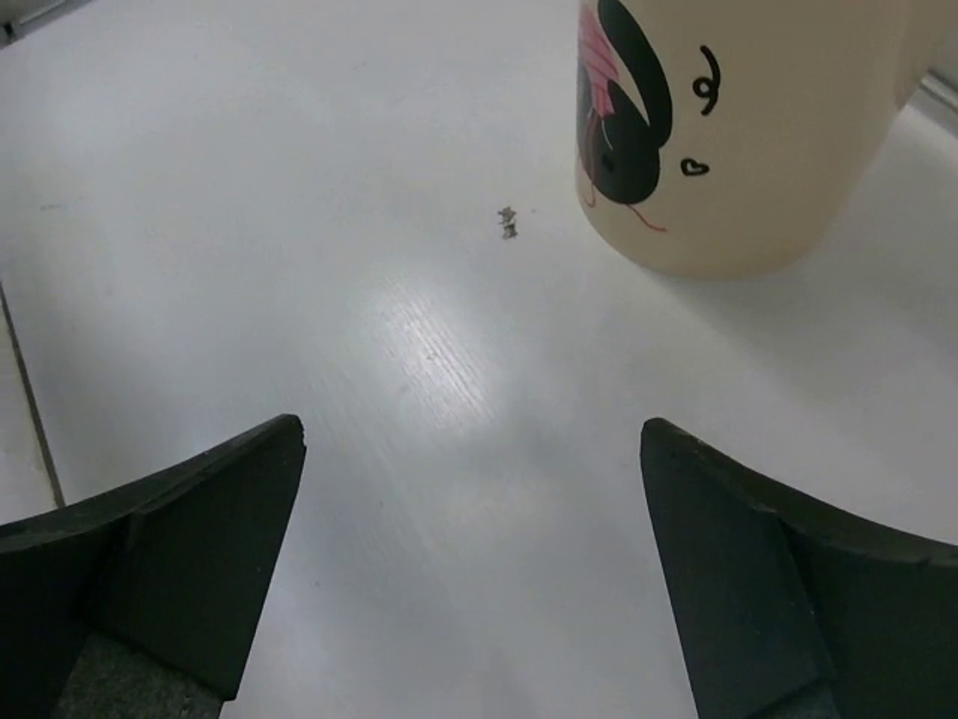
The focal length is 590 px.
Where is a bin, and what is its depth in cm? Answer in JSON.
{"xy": [749, 135], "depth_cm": 29.7}
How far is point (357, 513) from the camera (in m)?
0.385
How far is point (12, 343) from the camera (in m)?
0.475
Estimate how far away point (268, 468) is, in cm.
12.6
